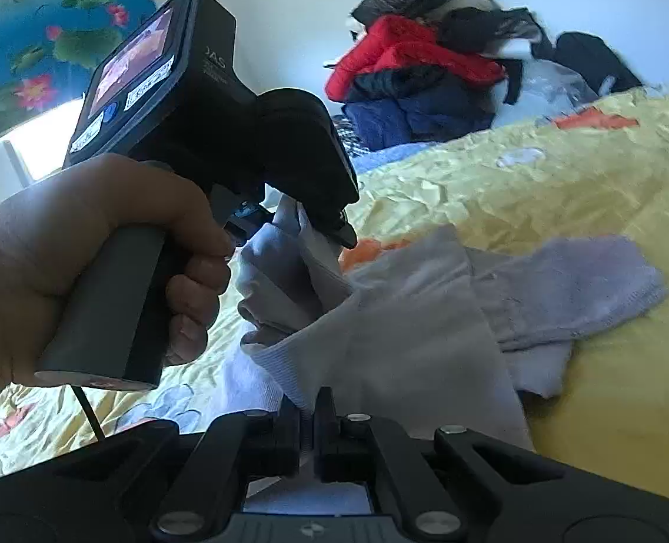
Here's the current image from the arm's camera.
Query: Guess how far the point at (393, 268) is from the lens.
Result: The point at (393, 268) sits about 13.9 inches away.
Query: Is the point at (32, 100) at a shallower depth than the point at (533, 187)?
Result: no
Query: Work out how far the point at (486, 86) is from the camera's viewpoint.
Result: Depth: 58.0 inches.
